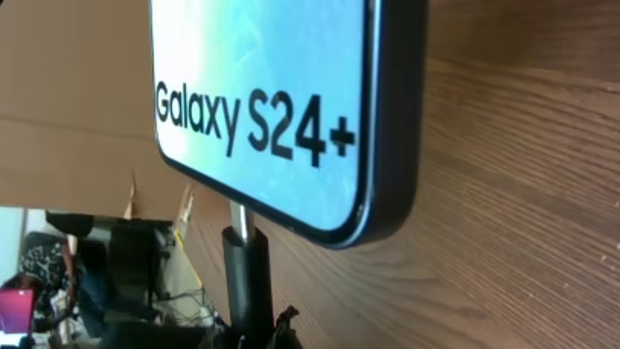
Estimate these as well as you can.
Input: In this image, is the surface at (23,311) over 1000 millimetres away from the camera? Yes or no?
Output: yes
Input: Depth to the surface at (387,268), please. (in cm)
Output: 43.8 centimetres
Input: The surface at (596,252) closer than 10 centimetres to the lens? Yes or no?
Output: no
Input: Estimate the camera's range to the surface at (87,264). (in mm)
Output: 3396 millimetres
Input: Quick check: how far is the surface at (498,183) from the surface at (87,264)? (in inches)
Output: 139.9 inches
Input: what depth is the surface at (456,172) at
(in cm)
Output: 38.5 centimetres
